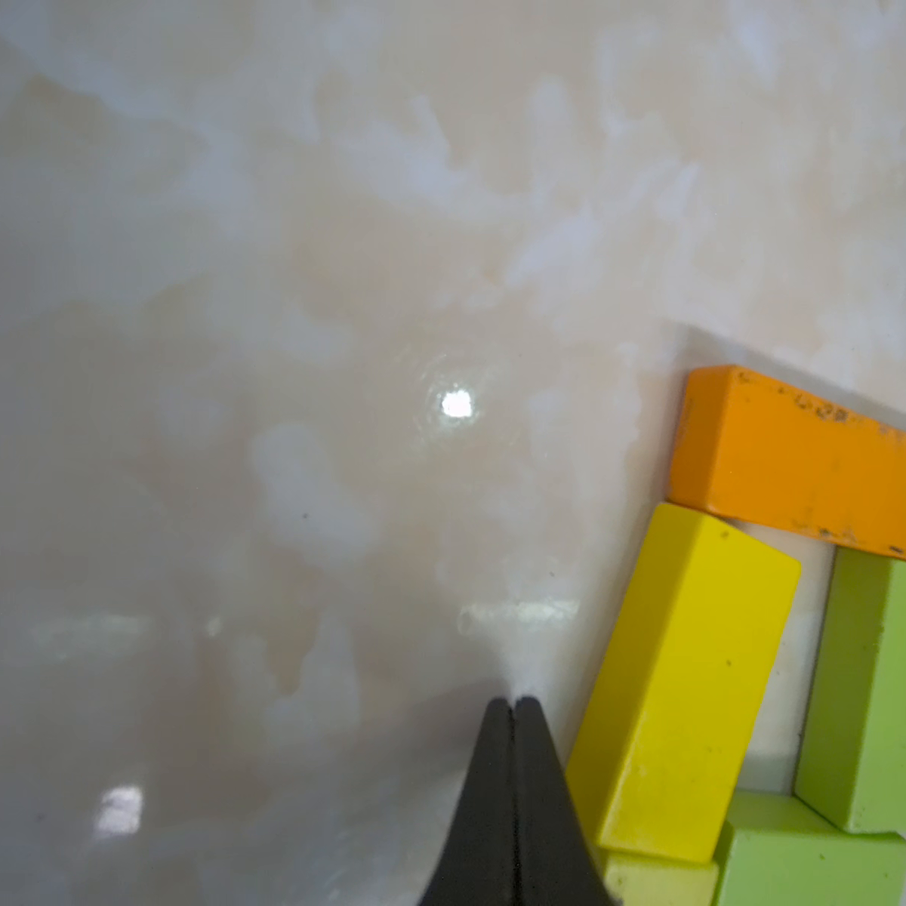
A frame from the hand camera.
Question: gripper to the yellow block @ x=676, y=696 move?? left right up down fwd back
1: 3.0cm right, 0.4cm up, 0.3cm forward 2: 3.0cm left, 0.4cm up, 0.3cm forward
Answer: 1

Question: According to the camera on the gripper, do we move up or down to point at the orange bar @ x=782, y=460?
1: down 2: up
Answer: 2

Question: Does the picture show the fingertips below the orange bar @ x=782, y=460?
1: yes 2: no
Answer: 1

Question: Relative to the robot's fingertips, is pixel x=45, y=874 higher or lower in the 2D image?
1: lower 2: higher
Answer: 1

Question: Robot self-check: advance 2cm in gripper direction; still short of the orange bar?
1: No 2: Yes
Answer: 2

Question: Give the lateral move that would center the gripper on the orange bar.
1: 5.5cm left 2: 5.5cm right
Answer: 2

